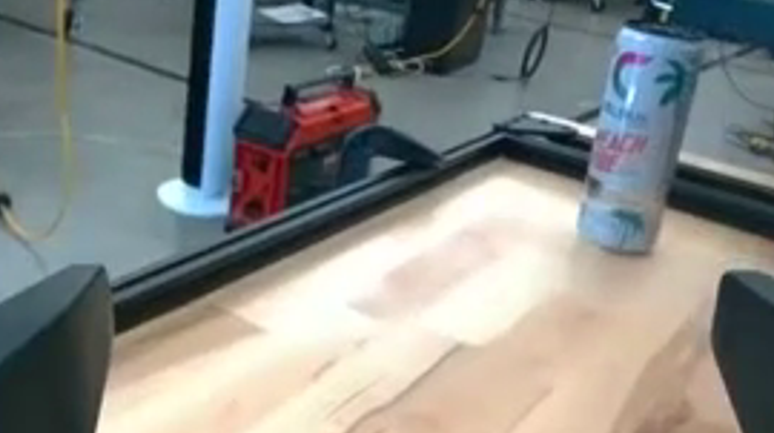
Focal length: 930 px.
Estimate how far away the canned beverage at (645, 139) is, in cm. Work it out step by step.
Physical span ≈ 5.8 cm
Edge pixels: (597, 128), (681, 148)
Apparent span = √((681 - 597)² + (148 - 128)²) = 86 px
Distance = focal length · physical span / apparent span = 930 · 5.8 / 86 = 62.7 cm
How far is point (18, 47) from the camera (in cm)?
391.3
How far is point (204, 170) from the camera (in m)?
2.729
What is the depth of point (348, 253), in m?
0.574
